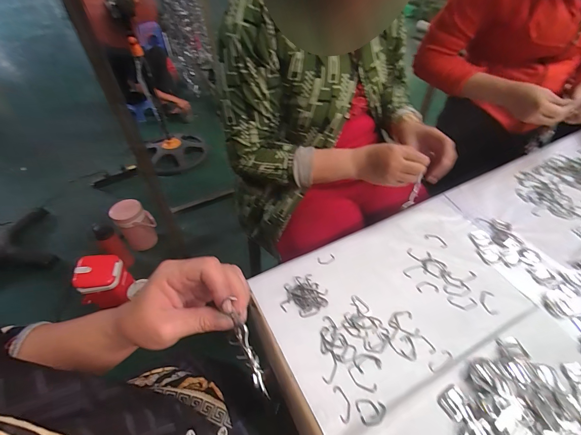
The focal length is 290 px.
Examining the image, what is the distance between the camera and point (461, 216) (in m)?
0.606

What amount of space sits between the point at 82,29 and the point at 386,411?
44.51 inches

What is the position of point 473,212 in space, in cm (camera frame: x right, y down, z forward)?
(38.4, -1.0, 61.2)

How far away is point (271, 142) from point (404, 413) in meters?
0.478

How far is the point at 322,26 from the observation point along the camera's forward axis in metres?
0.720

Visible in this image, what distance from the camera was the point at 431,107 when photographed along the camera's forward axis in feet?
4.588

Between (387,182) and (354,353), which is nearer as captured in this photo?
(354,353)

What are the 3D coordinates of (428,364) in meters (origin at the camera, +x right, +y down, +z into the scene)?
(0.194, 0.206, 0.409)

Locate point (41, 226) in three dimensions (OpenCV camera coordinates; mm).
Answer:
(-1485, 52, 1749)

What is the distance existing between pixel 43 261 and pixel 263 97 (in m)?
1.671

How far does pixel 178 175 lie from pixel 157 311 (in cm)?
191.2

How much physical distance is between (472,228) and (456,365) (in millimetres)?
290

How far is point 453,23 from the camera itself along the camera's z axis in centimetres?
67.5

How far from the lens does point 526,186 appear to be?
0.674 metres

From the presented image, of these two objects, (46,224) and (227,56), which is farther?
(46,224)

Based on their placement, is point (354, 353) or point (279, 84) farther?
point (279, 84)

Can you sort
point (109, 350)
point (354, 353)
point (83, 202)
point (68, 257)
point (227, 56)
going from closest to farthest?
point (109, 350)
point (354, 353)
point (227, 56)
point (68, 257)
point (83, 202)

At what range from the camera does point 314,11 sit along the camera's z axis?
26.03 inches

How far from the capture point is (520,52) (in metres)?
0.659

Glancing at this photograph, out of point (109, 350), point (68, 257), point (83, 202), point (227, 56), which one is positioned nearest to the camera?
point (109, 350)

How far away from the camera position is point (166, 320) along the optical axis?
0.789ft

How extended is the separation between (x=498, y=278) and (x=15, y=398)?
0.619 m

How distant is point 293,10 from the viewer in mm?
646
